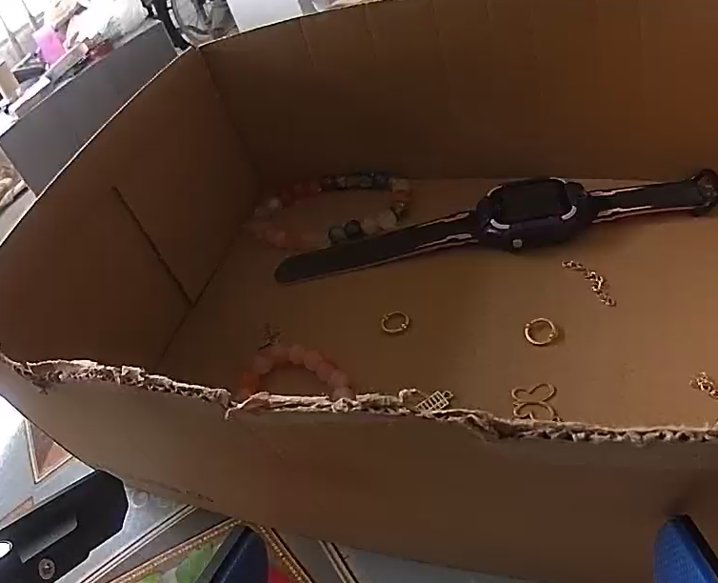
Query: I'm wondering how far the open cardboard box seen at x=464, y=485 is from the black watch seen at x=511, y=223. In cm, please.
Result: 17.7 centimetres
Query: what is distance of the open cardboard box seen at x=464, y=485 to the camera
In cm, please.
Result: 11.6 centimetres
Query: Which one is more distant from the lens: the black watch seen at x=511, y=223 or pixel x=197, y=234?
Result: pixel x=197, y=234
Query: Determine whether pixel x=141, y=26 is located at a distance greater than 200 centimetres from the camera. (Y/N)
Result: N
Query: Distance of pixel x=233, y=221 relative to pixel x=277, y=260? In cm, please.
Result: 5.2 centimetres
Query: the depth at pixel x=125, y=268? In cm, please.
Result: 28.5 centimetres
